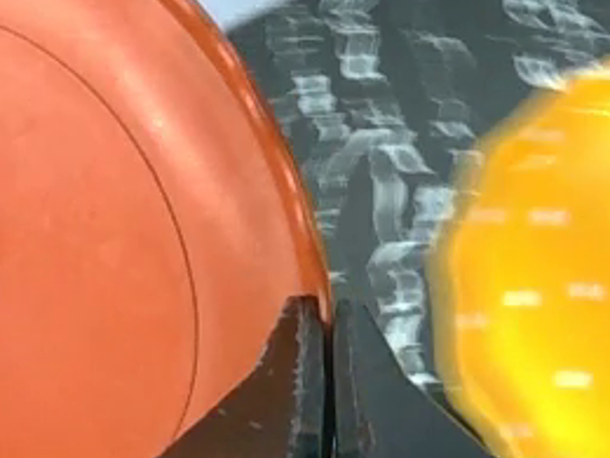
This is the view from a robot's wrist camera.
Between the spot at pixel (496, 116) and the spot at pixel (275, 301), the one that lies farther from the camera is the spot at pixel (496, 116).
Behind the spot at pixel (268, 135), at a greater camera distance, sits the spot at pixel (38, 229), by 0.03 meters.
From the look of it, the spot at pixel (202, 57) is 0.15 meters from the camera.
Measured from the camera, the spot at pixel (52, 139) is 0.17 meters away.
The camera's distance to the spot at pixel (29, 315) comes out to 0.18 meters.
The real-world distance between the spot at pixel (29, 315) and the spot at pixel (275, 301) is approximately 0.05 meters.
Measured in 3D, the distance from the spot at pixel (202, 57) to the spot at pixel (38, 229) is 0.05 meters.
